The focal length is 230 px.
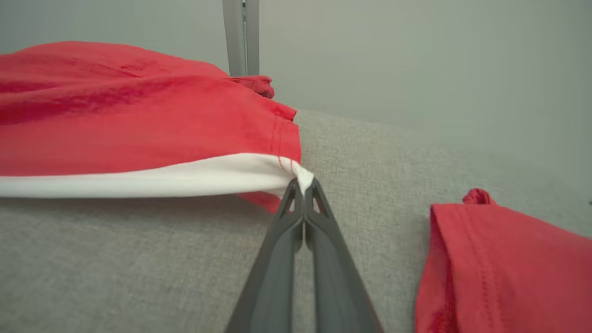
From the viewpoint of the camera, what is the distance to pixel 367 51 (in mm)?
468

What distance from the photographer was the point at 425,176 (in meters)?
0.19

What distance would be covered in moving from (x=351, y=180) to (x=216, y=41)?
489 millimetres

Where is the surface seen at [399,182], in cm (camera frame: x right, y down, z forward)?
(8.3, 1.3, 18.1)

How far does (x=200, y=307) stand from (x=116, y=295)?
0.04 m

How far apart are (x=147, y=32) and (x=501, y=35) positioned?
735 millimetres

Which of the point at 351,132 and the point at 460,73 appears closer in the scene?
the point at 351,132

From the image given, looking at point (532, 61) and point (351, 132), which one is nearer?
point (351, 132)

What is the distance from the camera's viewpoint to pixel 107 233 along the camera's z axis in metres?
0.12

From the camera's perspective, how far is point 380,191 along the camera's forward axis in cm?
17.1

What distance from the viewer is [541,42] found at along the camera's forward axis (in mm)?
391

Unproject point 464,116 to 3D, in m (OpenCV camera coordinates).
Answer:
(0.388, -0.113, 0.514)

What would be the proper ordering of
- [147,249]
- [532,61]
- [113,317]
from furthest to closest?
1. [532,61]
2. [147,249]
3. [113,317]

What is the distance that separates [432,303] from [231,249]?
0.10m

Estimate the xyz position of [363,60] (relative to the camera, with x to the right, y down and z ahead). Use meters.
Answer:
(0.145, -0.223, 0.481)

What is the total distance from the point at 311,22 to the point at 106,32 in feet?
1.63

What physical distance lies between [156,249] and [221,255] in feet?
0.11

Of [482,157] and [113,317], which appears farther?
[482,157]

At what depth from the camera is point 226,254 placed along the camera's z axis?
120 mm

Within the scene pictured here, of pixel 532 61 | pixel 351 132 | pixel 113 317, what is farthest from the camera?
pixel 532 61

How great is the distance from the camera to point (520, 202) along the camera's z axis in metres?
0.19

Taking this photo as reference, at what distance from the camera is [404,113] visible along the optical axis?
539 mm

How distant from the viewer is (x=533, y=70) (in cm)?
42.4
